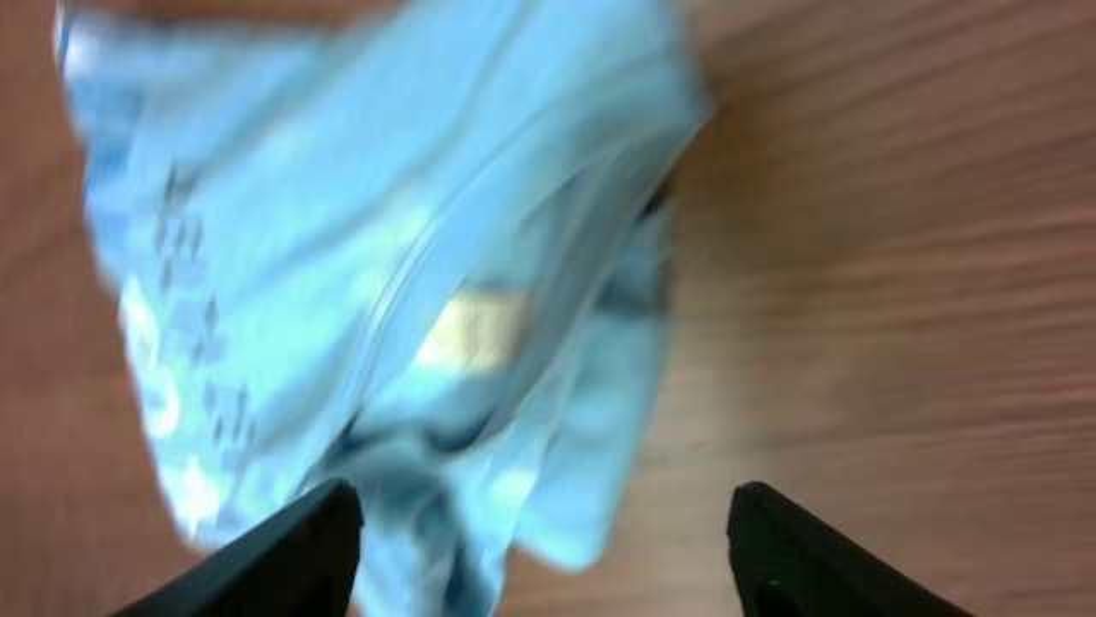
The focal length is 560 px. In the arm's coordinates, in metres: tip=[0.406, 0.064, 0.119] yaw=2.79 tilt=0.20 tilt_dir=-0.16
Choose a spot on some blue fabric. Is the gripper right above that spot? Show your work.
Blue fabric: pixel (413, 156)
Where the gripper would land: (607, 260)
Offset right in the image ≈ -0.070 m
Offset up in the image ≈ 0.032 m
Image right, in the arm's axes = (cos(yaw), sin(yaw)) = (cos(2.79), sin(2.79)) = (-0.939, 0.344)
Image up, in the arm's axes = (-sin(yaw), cos(yaw)) = (-0.344, -0.939)
Move = offset right * image right + offset up * image up = -0.070 * (-0.939, 0.344) + 0.032 * (-0.344, -0.939) = (0.055, -0.054) m
Goal = tip + move = (0.406, 0.064) + (0.055, -0.054) = (0.461, 0.010) m
Length of the move = sqrt(0.055^2 + (-0.054)^2) = 0.077 m
Lined up (within 0.02 m)? 0.077 >= 0.02, so no
